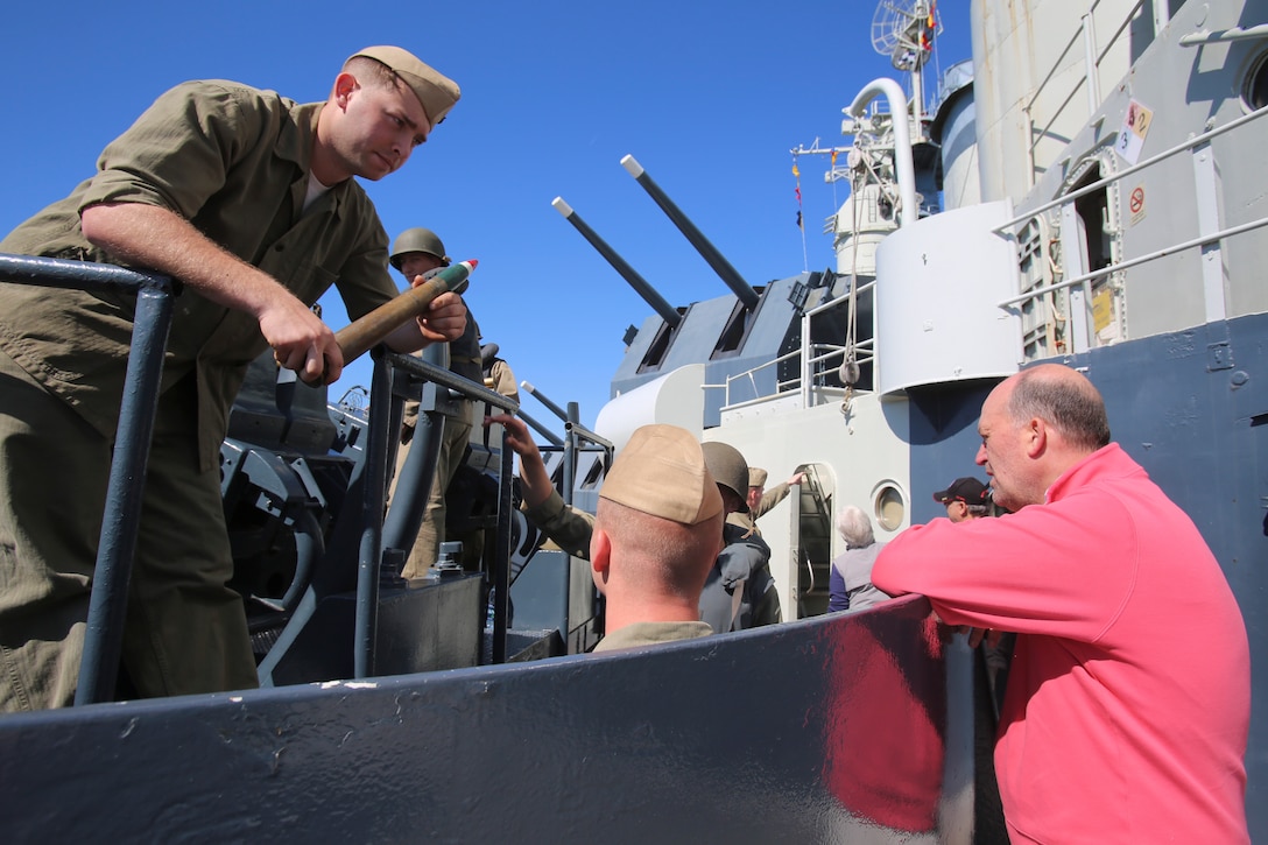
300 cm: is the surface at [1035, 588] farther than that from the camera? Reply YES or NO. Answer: NO
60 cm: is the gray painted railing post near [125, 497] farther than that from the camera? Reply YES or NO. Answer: YES
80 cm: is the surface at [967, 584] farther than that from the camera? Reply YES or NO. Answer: YES
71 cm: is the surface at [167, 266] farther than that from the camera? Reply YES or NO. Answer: YES
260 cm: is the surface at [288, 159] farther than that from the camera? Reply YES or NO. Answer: NO
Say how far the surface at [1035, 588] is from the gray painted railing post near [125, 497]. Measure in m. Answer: approx 1.640 m
